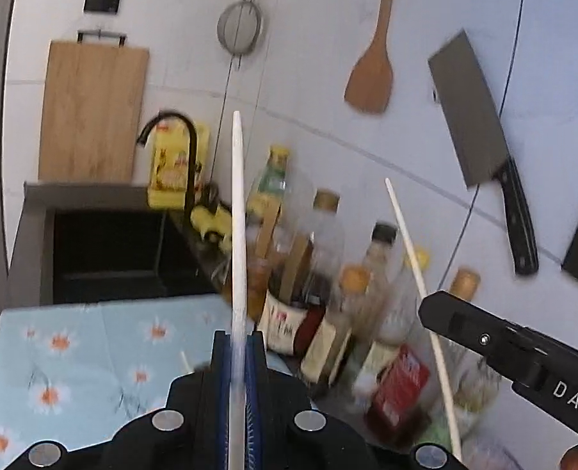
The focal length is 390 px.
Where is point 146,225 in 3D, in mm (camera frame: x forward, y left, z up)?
(984, 369, 27)

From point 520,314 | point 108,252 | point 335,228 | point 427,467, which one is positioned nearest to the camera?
point 427,467

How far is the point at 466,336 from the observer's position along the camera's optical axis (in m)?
0.171

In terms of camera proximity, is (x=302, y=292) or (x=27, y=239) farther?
(x=27, y=239)

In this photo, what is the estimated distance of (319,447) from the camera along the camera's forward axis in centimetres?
7.3

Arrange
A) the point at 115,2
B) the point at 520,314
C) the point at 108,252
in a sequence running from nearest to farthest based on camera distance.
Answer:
the point at 520,314 → the point at 115,2 → the point at 108,252

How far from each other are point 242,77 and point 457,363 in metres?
0.819

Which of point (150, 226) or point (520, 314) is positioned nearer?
point (520, 314)

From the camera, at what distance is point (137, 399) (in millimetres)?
439

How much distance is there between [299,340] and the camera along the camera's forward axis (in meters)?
0.578

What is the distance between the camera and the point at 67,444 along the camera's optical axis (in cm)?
34.2

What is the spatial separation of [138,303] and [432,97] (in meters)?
0.549

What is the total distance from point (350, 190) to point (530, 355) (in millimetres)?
512

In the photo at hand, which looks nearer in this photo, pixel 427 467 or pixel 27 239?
pixel 427 467

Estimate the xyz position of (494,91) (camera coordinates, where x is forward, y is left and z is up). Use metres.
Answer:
(0.400, -0.247, 0.167)

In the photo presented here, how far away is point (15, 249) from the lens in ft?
2.139

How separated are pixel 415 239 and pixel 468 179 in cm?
11.6

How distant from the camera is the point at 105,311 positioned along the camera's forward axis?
0.574m

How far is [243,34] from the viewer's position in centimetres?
83.2

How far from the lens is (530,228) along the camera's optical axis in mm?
363

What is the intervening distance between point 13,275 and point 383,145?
0.661 meters

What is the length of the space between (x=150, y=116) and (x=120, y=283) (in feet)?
1.468

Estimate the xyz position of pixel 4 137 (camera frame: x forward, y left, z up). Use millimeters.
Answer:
(776, 695, 251)
